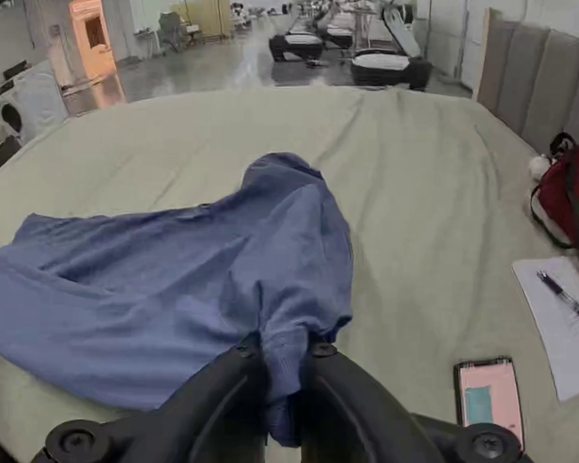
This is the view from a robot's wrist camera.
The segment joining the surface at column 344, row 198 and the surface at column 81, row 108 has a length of 4434 millimeters.
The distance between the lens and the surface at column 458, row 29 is 2158 millimeters.
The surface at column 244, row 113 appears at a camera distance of 727 millimeters.
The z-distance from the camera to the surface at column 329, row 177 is 475 millimeters.
